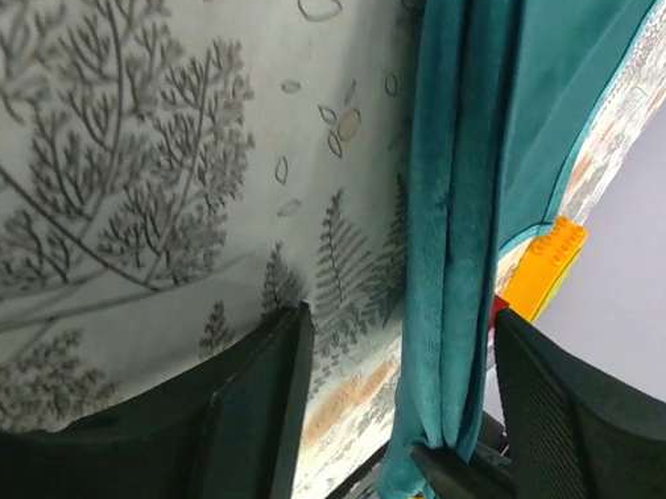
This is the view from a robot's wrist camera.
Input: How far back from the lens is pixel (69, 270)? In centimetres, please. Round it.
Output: Pixel (69, 270) sits about 8 centimetres away.
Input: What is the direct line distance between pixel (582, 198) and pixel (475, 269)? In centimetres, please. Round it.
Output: About 49 centimetres.
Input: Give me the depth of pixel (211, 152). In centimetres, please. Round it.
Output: 9 centimetres from the camera.
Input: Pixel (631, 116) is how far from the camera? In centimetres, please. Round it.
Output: Approximately 51 centimetres.
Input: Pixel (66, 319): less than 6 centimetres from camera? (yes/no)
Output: no
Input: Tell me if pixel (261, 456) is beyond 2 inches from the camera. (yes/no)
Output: yes
